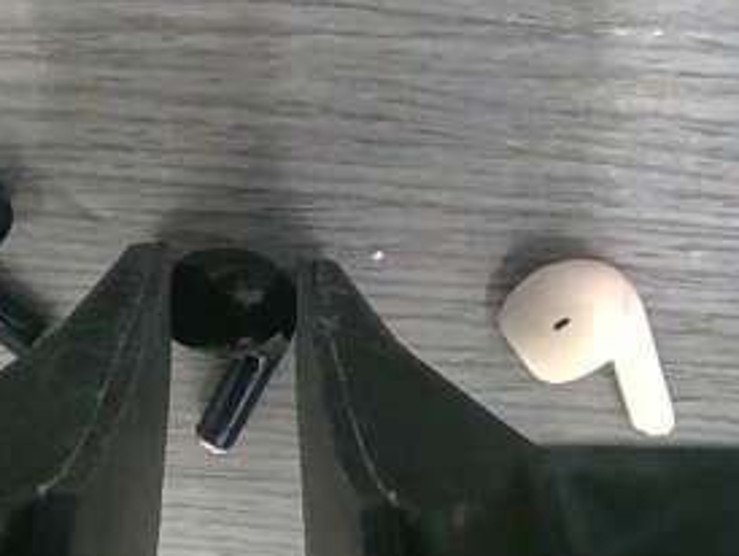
| the cream earbud at pixel (573, 322)/point (244, 535) closer to camera | the cream earbud at pixel (573, 322) |
| camera range to point (60, 384) | 9.6 cm |
| nearest to cam (point (368, 93)|point (60, 454)) | point (60, 454) |
| spatial distance the black earbud at pixel (235, 306) to point (244, 535) | 4.2 cm |
| lens-to-black earbud at pixel (235, 306) distance | 14.4 cm |
| point (343, 236) observed depth | 15.1 cm |
| point (327, 36) depth estimate | 14.1 cm |
| depth reading for point (551, 133) | 14.7 cm |
